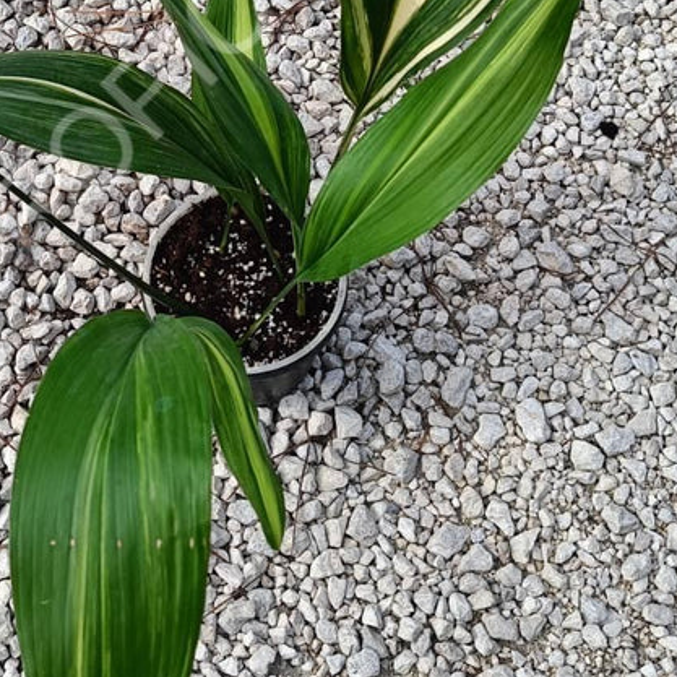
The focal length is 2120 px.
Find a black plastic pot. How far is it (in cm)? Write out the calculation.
Location: (286, 366)
Endpoints: (166, 219), (304, 377)
Apparent size = √((304 - 166)² + (377 - 219)²) = 210 px
True size ≈ 14.4 cm
Distance = focal length · true size / apparent size = 2120 · 14.4 / 210 = 145.4 cm
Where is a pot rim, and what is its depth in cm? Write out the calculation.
Location: (252, 366)
Endpoints: (161, 223), (319, 353)
Apparent size = √((319 - 161)² + (353 - 223)²) = 205 px
True size ≈ 13.8 cm
Distance = focal length · true size / apparent size = 2120 · 13.8 / 205 = 142.7 cm
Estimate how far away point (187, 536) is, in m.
1.077
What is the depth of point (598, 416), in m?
1.486
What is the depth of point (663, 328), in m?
1.521
